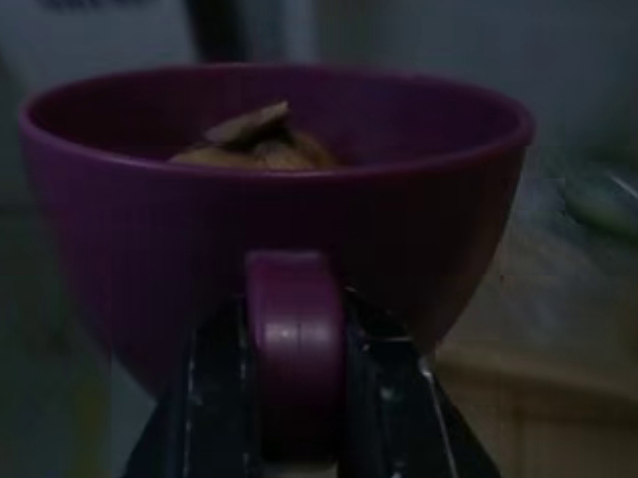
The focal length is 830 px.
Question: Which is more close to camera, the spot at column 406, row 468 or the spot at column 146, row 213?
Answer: Looks like the spot at column 406, row 468.

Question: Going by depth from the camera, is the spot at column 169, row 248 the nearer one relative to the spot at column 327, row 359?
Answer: No

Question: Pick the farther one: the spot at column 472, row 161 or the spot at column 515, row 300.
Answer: It would be the spot at column 515, row 300.

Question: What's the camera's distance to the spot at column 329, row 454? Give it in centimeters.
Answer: About 9.6 cm.

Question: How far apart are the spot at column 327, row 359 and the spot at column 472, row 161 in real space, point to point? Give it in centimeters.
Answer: It comes to 4.2 cm.

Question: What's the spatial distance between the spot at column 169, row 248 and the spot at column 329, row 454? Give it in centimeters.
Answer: Around 3.8 cm, point to point.

